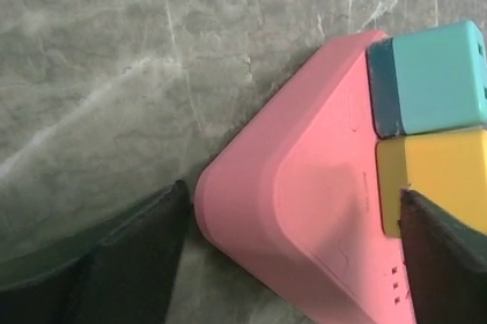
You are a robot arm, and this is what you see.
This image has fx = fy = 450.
Seen from the camera, does reaching the pink triangular socket block seen at (287, 200) from its right put the hand between the teal plug and the pink triangular socket block seen at (287, 200)?
A) yes
B) no
A
Imagine showing someone this image flipped left-to-right; which object would they see farther right, the pink triangular socket block seen at (287, 200) or the teal plug?
A) the teal plug
B) the pink triangular socket block
B
